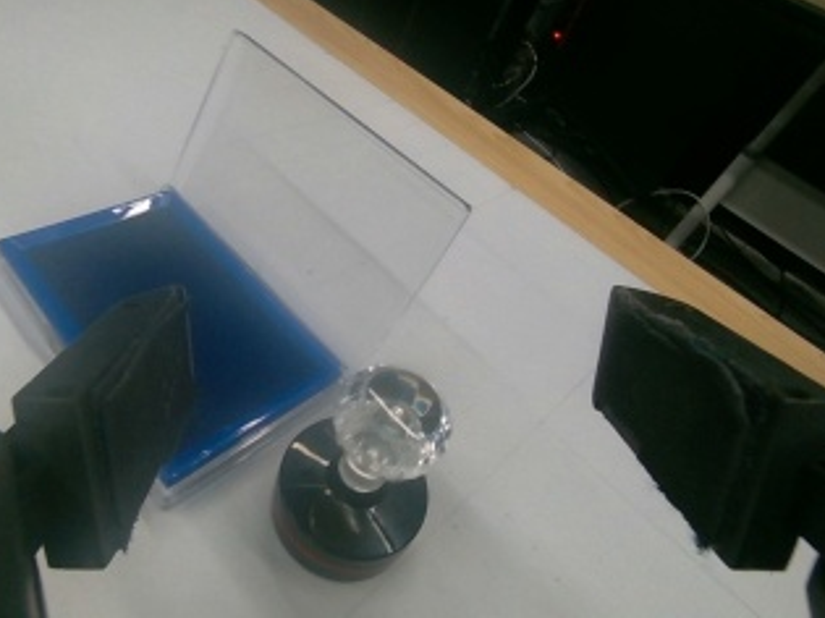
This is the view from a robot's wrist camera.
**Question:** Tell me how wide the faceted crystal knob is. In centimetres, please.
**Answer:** 3.3 centimetres

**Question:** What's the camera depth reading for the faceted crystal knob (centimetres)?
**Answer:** 15.7 centimetres

